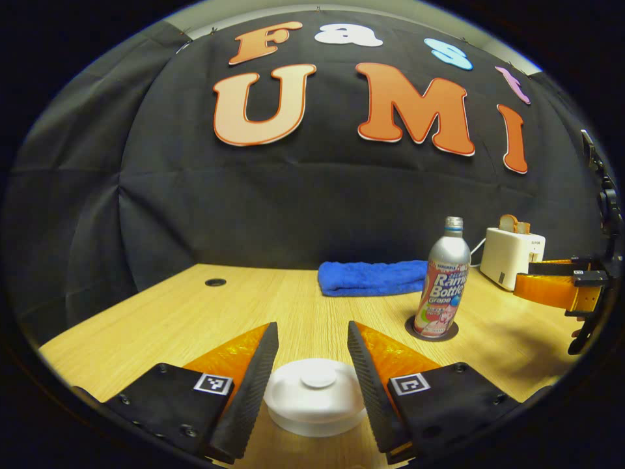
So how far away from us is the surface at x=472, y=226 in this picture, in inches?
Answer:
20.5 in
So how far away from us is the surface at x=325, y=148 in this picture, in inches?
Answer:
19.8 in
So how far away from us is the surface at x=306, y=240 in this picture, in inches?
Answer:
22.9 in
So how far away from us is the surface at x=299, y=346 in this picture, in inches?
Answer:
10.0 in
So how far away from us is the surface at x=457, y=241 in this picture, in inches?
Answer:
9.0 in
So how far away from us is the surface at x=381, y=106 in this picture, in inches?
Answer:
17.6 in
